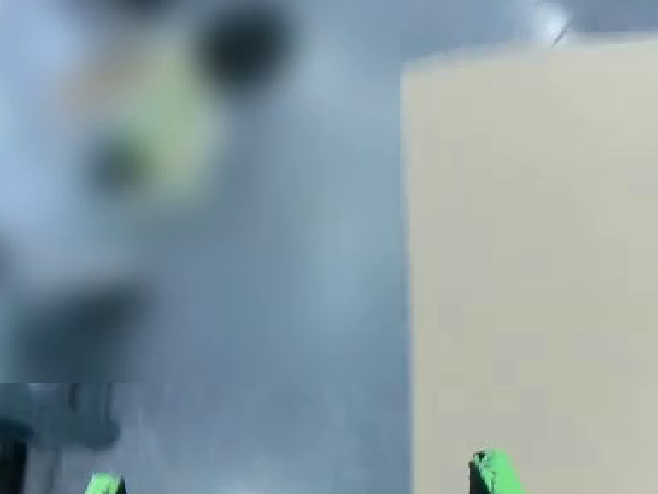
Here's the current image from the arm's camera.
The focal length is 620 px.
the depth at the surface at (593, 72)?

516 mm

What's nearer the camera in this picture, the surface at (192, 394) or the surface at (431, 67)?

the surface at (431, 67)

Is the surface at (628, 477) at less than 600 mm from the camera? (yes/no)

yes

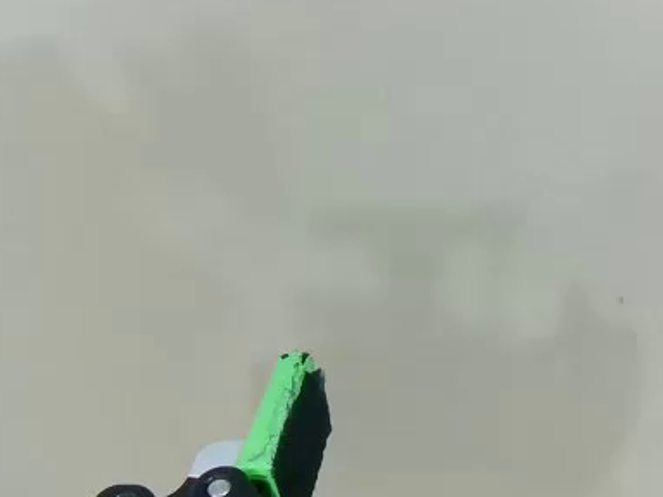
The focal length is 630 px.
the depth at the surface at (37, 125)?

262 mm

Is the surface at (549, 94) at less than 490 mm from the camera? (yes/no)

yes

